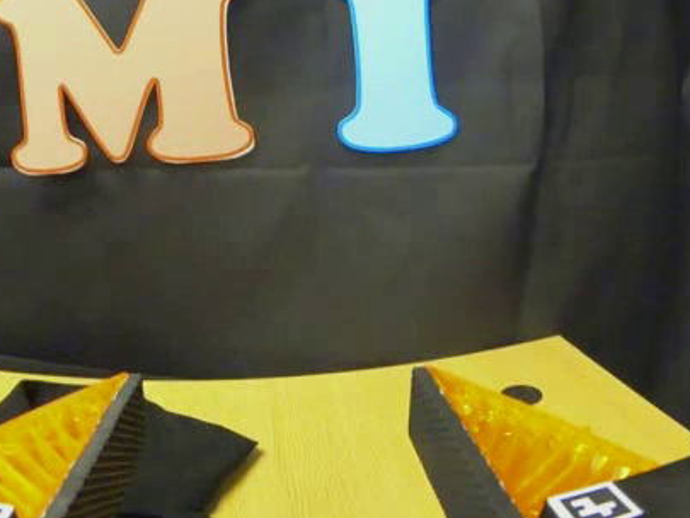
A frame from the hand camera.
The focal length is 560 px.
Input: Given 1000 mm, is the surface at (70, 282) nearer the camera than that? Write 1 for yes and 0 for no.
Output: 1
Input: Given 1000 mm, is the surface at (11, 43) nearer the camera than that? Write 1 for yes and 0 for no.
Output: 1
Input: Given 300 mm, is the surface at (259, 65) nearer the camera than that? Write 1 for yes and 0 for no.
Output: 0
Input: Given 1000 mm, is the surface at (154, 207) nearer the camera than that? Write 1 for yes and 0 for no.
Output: 1
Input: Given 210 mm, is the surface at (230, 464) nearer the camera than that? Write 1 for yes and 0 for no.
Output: 0
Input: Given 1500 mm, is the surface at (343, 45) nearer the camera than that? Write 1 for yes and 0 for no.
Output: 1
